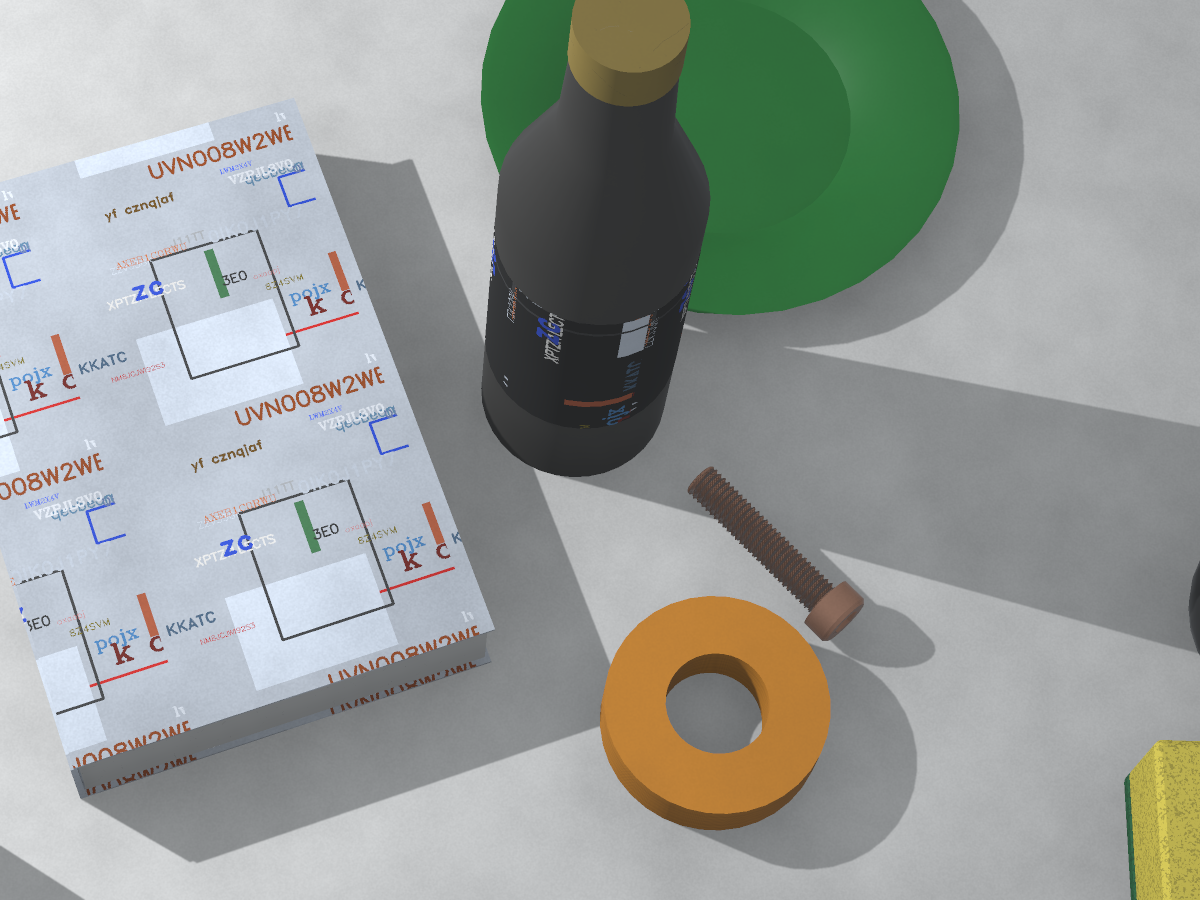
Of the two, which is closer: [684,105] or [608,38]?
[608,38]

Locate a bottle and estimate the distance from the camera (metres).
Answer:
(595, 248), 0.781 metres

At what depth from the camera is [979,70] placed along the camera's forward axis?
3.245 ft

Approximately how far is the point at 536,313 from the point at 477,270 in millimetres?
130

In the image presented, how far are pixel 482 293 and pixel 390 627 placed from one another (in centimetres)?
13.4

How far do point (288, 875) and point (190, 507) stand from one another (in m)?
0.115

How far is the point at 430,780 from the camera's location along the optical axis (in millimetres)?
878

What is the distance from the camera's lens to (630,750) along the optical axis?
866 mm

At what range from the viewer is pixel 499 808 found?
87.6cm

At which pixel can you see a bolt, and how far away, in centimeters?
(778, 556), 90.0 centimeters

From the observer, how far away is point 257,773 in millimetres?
875

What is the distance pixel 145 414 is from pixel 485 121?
15.7 cm

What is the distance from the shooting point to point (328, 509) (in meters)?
0.876

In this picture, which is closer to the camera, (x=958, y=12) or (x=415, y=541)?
(x=415, y=541)

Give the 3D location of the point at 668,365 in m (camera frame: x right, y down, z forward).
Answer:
(0.021, -0.026, 0.874)

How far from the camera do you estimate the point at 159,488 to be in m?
0.874

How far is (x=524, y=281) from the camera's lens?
2.654 feet

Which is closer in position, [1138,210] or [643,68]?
[643,68]

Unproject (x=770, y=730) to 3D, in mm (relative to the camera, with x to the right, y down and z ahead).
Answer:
(52, 85, 872)
